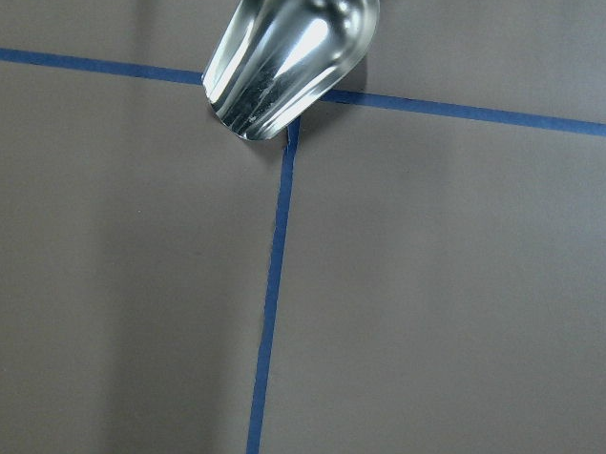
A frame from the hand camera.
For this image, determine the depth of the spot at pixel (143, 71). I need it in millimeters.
352 mm.
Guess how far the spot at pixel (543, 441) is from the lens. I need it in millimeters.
354 mm.
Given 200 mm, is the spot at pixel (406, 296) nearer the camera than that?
No.
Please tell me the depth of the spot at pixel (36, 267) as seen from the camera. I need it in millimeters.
352 mm.
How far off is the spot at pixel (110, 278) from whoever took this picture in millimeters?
352 mm.
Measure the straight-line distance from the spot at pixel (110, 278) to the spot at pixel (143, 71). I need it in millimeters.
167 mm.
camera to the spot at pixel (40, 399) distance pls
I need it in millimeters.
351 mm.
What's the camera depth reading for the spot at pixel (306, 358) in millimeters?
353 mm.
